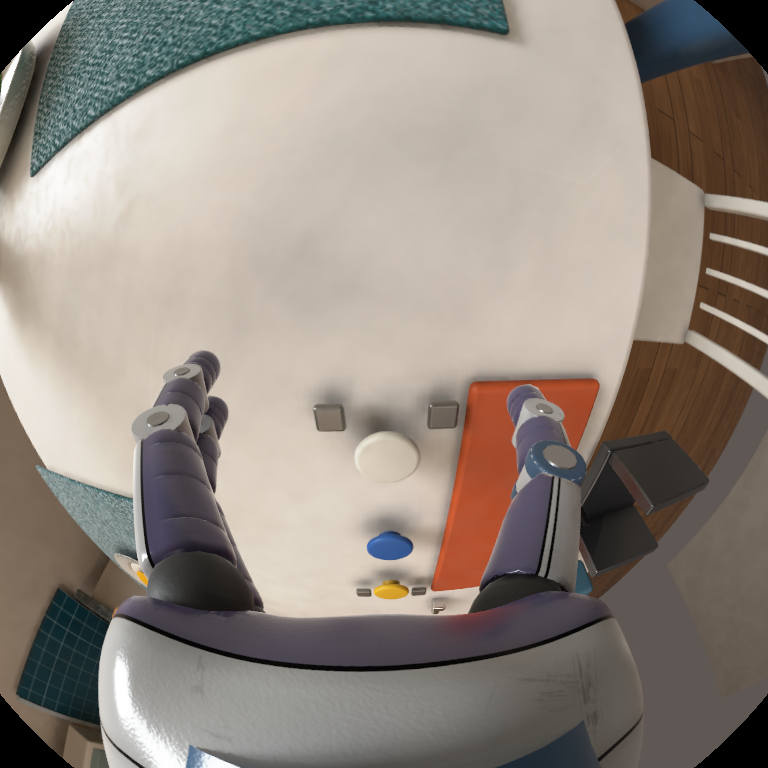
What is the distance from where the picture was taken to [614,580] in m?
2.570

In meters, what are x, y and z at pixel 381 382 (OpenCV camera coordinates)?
(-0.002, -0.001, 0.213)

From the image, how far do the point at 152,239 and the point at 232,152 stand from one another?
3.46 inches

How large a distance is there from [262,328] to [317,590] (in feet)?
1.405

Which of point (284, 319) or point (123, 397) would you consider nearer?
point (284, 319)

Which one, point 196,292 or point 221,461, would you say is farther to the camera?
point 221,461

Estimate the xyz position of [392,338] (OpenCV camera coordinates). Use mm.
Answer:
(6, -30, 197)

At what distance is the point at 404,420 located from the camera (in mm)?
229

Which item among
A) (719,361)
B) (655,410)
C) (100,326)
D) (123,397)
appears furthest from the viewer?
(655,410)

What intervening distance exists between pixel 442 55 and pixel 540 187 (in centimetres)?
11.1

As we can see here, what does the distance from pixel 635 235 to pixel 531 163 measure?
10.5 cm

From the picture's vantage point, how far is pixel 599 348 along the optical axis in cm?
19.8

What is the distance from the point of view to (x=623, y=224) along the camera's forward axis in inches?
5.85

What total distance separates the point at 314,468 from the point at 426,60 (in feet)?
1.072

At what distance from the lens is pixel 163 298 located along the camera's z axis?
0.581 ft

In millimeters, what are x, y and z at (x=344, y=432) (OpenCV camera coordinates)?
(-32, 39, 234)

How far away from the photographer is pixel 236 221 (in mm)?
156

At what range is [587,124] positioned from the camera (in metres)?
0.115

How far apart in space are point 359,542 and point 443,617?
1.055 ft

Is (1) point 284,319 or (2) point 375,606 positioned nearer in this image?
(1) point 284,319

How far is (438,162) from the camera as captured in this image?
141mm

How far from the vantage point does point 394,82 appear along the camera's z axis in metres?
0.114

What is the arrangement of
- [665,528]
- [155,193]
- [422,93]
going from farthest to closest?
[665,528] → [155,193] → [422,93]
